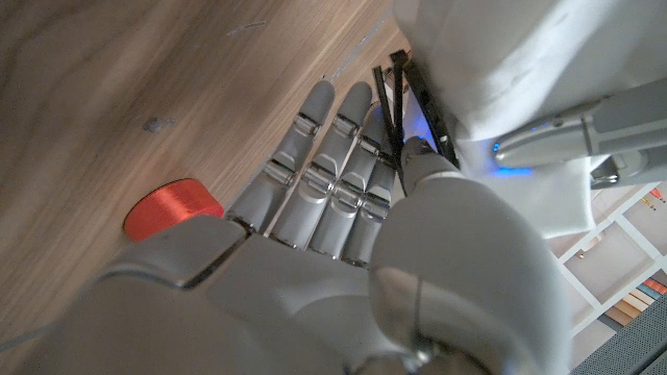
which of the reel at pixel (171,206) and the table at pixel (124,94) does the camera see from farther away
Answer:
the reel
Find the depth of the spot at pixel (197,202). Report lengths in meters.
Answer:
0.257 meters
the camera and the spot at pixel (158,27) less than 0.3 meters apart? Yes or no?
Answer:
yes
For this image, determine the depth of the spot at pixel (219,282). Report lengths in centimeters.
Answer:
6.2 centimeters
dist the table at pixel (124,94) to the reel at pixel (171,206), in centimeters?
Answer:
11.8 centimeters
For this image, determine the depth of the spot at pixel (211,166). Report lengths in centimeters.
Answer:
28.4 centimeters
